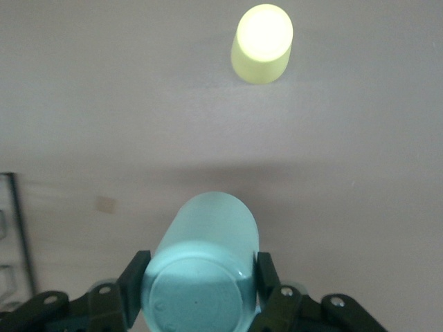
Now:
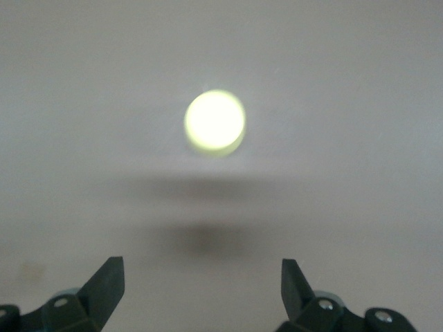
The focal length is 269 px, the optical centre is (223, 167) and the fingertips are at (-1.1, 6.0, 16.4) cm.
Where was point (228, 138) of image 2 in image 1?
[276, 50]
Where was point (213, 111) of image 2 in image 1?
[263, 23]
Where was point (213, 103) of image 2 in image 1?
[263, 14]
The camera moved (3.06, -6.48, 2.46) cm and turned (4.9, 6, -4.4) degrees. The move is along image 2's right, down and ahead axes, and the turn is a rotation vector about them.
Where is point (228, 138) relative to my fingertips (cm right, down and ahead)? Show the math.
Same point in image 1: (276, 50)
Lens distortion: small
With the camera's turn undone = (276, 50) rotated by (-4.9, -6, 4.4) degrees = (254, 81)
Shift in y = 81 - 138 = -57 px
Pixels from centre = 81 - 167 = -86 px
Depth = (focal length * move down - pixels from centre * move ahead) / shift = (269 * (-6.48) - (-86) * 2.46) / (-57) = (-1743.12 - (-211.56)) / (-57) = -1531.56 / (-57) = 26.9 cm
Right of the camera = (x - centre x) * depth / focal length = (228 - 223) * 26.9 / 269 = 0.5 cm
Down from the camera = (y - centre y) * depth / focal length = (138 - 167) * 26.9 / 269 = -2.9 cm
From the fingertips = (right, down, depth) - fingertips = (0.5, -2.9, 26.9) - (-1.1, 6.0, 16.4) = (1.6, -8.9, 10.5) cm
Between the fingers? no
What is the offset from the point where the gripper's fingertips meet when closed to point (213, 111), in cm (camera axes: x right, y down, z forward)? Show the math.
Same point in image 1: (263, 23)
Lens distortion: small
With the camera's turn undone = (263, 23) rotated by (-4.9, -6, 4.4) degrees = (243, 55)
Shift in y = 55 - 111 = -56 px
Pixels from centre = 55 - 167 = -112 px
Depth = (focal length * move down - pixels from centre * move ahead) / shift = (269 * (-6.48) - (-112) * 2.46) / (-56) = (-1743.12 - (-275.52)) / (-56) = -1467.6 / (-56) = 26.2 cm
Right of the camera = (x - centre x) * depth / focal length = (213 - 223) * 26.2 / 269 = -1.0 cm
Down from the camera = (y - centre y) * depth / focal length = (111 - 167) * 26.2 / 269 = -5.5 cm
From the fingertips = (right, down, depth) - fingertips = (-1.0, -5.5, 26.2) - (-1.1, 6.0, 16.4) = (0.1, -11.5, 9.8) cm
Between the fingers? no
